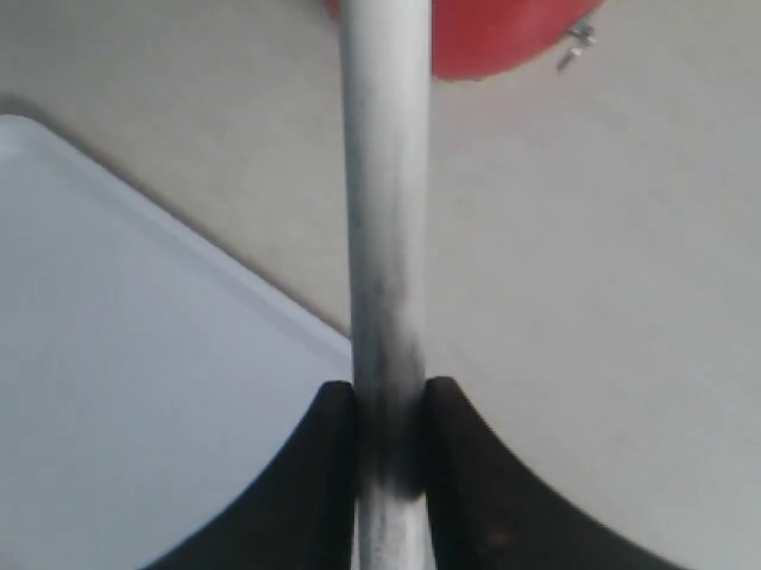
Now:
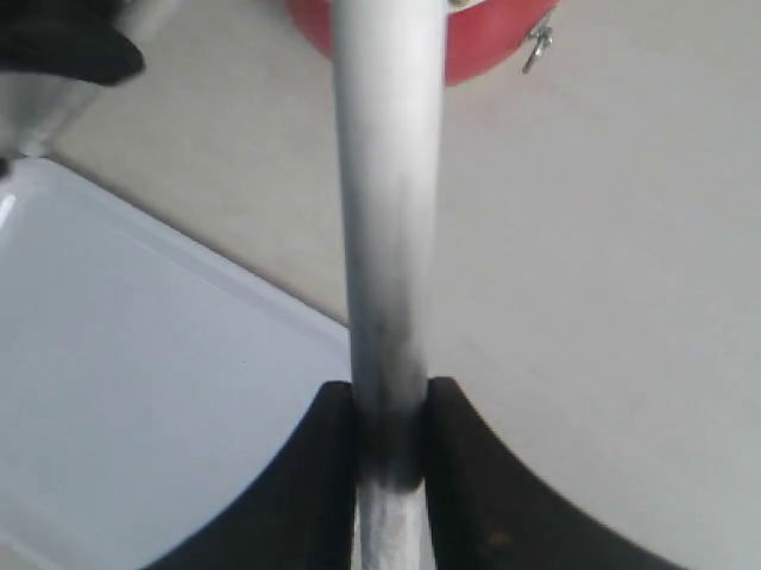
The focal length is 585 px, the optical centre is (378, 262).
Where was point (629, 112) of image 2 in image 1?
[669, 124]
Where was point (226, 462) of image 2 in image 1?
[199, 470]
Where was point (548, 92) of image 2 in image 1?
[583, 95]
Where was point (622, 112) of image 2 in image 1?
[661, 124]
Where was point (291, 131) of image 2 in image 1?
[301, 114]
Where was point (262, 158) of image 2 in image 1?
[266, 141]
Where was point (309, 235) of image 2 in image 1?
[311, 230]
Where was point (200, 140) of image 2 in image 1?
[200, 116]
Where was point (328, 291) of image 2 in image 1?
[326, 292]
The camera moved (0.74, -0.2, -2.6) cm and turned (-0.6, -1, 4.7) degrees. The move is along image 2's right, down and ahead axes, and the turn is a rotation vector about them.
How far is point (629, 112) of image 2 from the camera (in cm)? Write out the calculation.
Same point in image 1: (669, 124)
Lens distortion: small
With the camera's turn undone = (669, 124) rotated by (0.6, 1, -4.7) degrees = (670, 92)
Shift in x = 670 - 629 = 41 px
Pixels from centre = 670 - 378 = 292 px
Depth = (focal length × move right - pixels from centre × move ahead) / shift = (585 × 0.74 - 292 × (-2.6)) / 41 = (432.9 - (-759.2)) / 41 = 1192.1 / 41 = 29.1 cm
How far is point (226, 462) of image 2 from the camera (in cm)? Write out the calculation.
Same point in image 1: (199, 470)
Lens distortion: small
With the camera's turn undone = (199, 470) rotated by (0.6, 1, -4.7) degrees = (228, 476)
Shift in y = 476 - 462 = 14 px
Pixels from centre = 476 - 262 = 214 px
Depth = (focal length × move down - pixels from centre × move ahead) / shift = (585 × (-0.2) - 214 × (-2.6)) / 14 = (-117 - (-556.4)) / 14 = 439.4 / 14 = 31.4 cm
